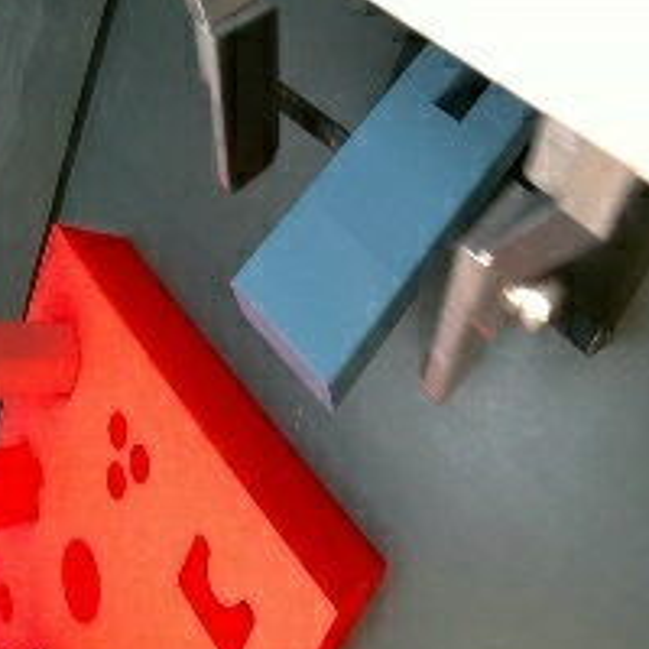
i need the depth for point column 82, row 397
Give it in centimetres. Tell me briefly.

Depth: 27.5 cm.

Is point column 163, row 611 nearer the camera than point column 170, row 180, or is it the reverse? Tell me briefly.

Point column 163, row 611 is nearer the lens.

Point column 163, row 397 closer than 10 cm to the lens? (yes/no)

No

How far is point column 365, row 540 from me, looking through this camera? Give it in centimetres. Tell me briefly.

It's roughly 24.0 cm from the lens.

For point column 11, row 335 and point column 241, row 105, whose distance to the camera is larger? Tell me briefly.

Looks like point column 11, row 335.

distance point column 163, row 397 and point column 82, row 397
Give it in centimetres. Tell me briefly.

About 6.5 cm.

